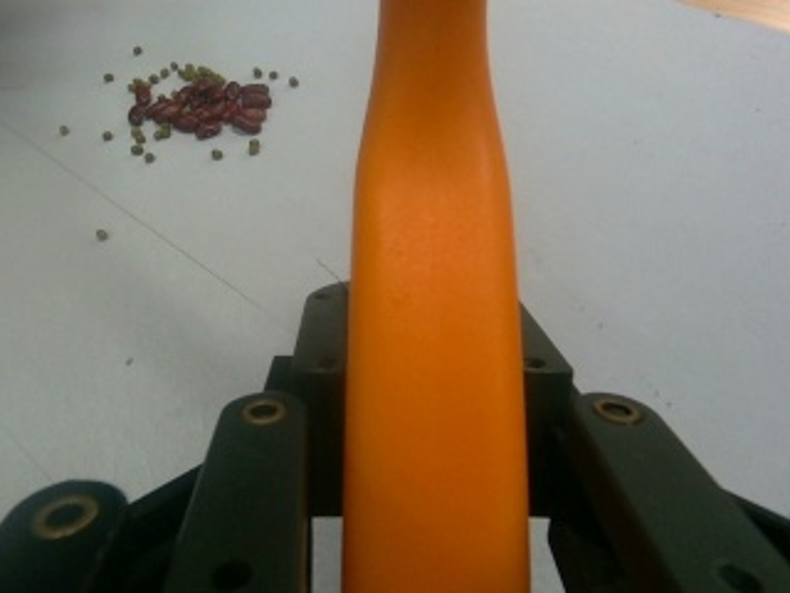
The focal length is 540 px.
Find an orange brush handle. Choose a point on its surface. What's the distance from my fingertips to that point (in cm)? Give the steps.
Where the fingertips would meet: at (401, 327), depth ~ 11.2 cm
Orange brush handle: at (435, 401), depth ~ 6.9 cm
Ahead = object depth - fingertip depth = 6.9 - 11.2 = -4.3 cm
Right of the fingertips ~ 0.1 cm
Down from the fingertips ~ 0.7 cm
Straight-line distance = sqrt(ahead**2 + right**2 + down**2) = sqrt((-4.3)**2 + 0.1**2 + 0.7**2) = 4.4 cm
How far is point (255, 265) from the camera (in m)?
0.224
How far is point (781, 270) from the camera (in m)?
0.210
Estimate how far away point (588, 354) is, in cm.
19.5
